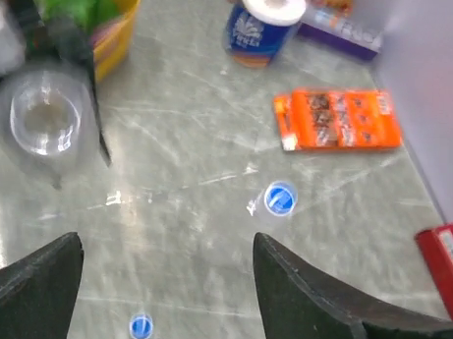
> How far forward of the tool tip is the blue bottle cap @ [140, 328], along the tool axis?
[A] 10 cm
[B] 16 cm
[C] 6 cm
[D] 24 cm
A
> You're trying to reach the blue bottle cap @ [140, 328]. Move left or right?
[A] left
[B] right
A
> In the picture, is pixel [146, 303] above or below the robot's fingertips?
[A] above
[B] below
B
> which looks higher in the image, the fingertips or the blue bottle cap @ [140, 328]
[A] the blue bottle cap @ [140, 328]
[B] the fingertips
B
